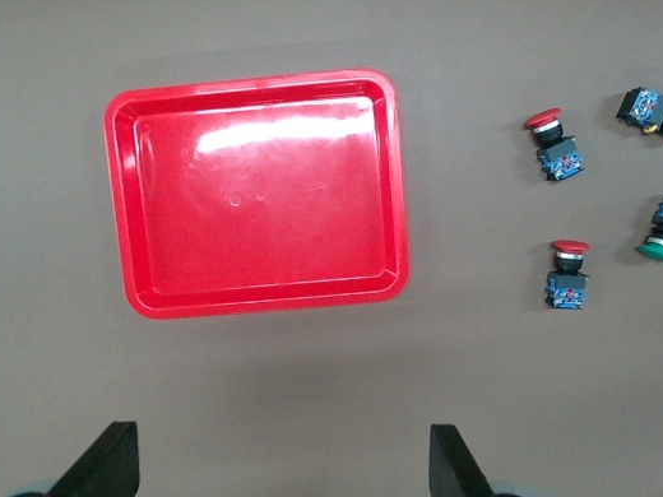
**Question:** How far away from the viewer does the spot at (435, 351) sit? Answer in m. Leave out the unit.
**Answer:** 0.609

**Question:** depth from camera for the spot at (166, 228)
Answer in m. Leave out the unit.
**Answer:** 0.588

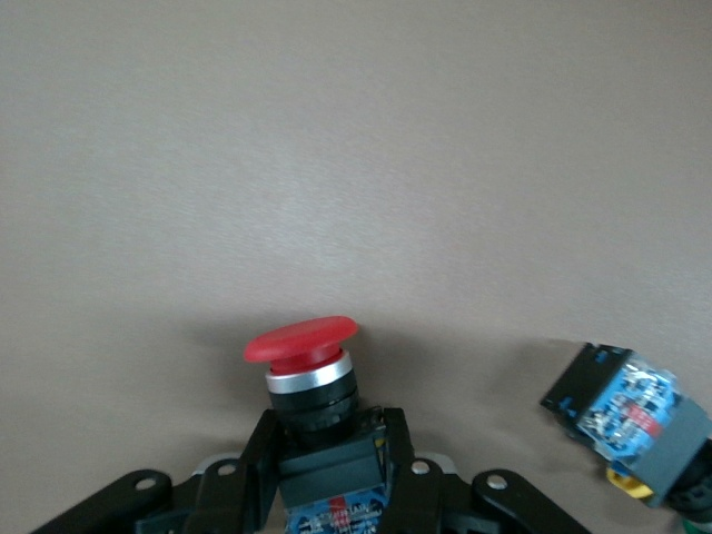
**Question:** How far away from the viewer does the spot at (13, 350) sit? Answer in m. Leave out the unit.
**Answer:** 0.155

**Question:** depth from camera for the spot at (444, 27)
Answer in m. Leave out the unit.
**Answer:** 0.169

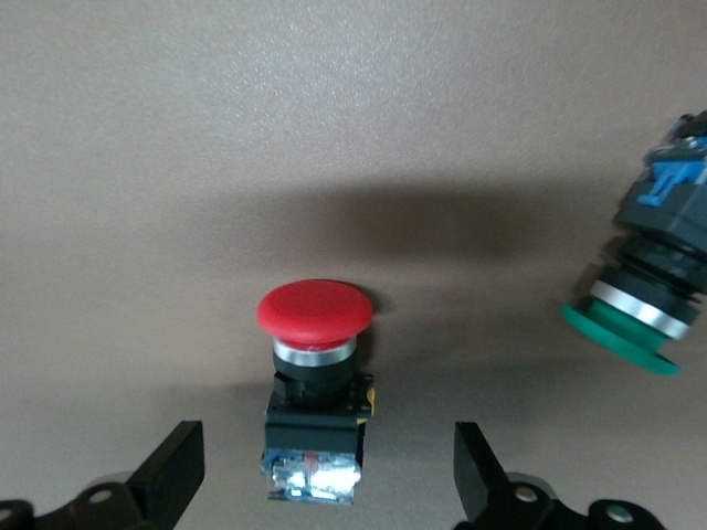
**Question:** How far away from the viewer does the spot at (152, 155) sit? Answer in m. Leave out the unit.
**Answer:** 0.148

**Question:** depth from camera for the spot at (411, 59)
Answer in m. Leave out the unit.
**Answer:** 0.135

